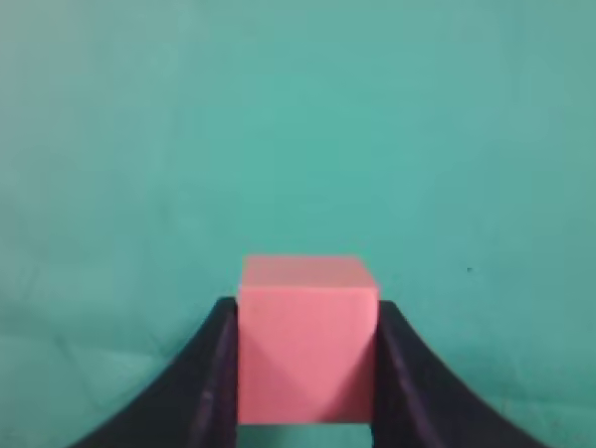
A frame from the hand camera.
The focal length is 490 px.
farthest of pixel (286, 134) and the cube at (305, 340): Pixel (286, 134)
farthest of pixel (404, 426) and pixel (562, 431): Pixel (562, 431)
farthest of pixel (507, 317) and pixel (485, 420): Pixel (507, 317)
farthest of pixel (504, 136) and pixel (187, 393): Pixel (504, 136)
